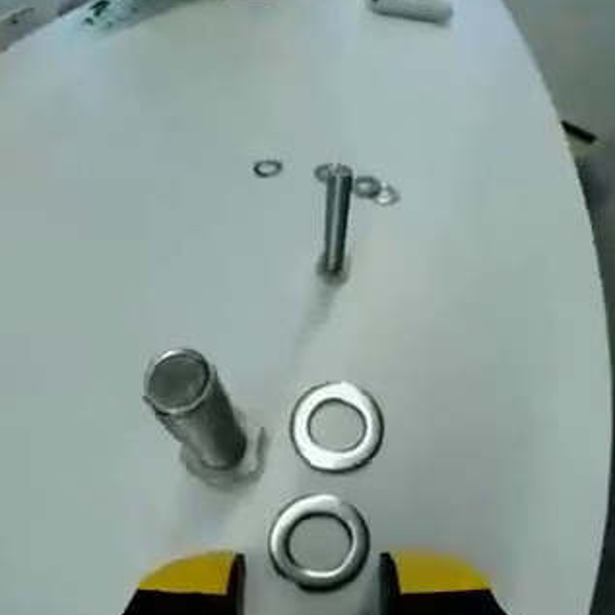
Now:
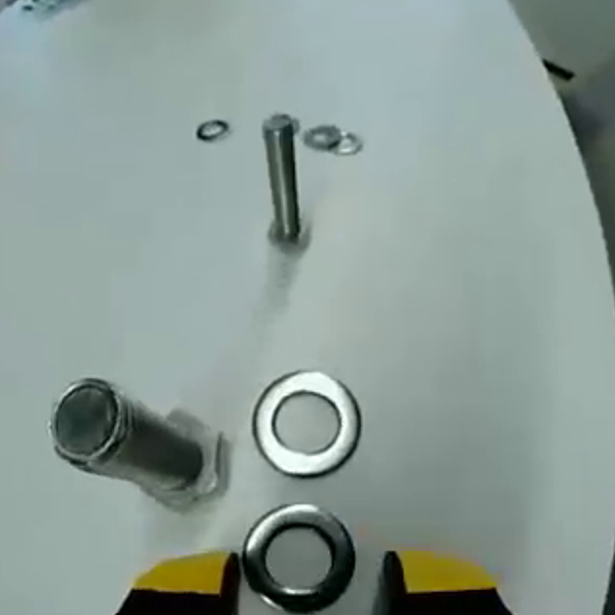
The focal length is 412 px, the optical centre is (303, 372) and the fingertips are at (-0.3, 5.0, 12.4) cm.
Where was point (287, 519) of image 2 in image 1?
[312, 507]
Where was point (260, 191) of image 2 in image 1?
[311, 228]
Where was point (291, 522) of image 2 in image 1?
[315, 511]
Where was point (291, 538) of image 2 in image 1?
[314, 525]
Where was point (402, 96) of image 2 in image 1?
[437, 154]
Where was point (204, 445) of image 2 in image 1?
[249, 434]
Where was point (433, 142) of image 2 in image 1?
[461, 199]
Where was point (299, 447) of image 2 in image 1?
[329, 445]
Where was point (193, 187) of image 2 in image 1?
[246, 216]
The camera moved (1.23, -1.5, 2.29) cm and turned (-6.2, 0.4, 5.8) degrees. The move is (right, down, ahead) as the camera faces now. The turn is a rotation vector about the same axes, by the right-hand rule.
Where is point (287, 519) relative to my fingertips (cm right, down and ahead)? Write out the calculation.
Match in image 1: (312, 507)
Lens distortion: small
Without the rotation = (312, 507) rotated by (6.2, -0.4, -5.8) degrees = (320, 458)
Disparity in y = 458 - 519 = -61 px
Pixels from centre = 458 - 372 = 86 px
Depth = (focal length * move down - pixels from centre * move ahead) / disparity = (412 * (-1.5) - 86 * 2.29) / (-61) = (-618 - 196.94) / (-61) = -814.94 / (-61) = 13.4 cm
Right of the camera ≈ -0.6 cm
Down from the camera ≈ 5.0 cm
From the fingertips = (right, down, depth) - fingertips = (-0.6, 5.0, 13.4) - (-0.3, 5.0, 12.4) = (-0.3, 0.0, 1.0) cm
If I closed now, would that point be between the fingertips? maybe
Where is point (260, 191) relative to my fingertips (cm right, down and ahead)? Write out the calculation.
Match in image 1: (311, 228)
Lens distortion: significant, but it mostly cancels in the depth
Without the rotation = (311, 228) rotated by (6.2, -0.4, -5.8) degrees = (291, 176)
Disparity in x = 291 - 260 = 31 px
Pixels from centre = 291 - 303 = -12 px
Depth = (focal length * move right - pixels from centre * move ahead) / disparity = (412 * 1.23 - (-12) * 2.29) / 31 = (506.76 - (-27.48)) / 31 = 534.24 / 31 = 17.2 cm
Right of the camera ≈ -1.9 cm
Down from the camera ≈ -8.1 cm
From the fingertips = (right, down, depth) - fingertips = (-1.9, -8.1, 17.2) - (-0.3, 5.0, 12.4) = (-1.6, -13.1, 4.8) cm
If I closed now, would that point be between the fingertips? no
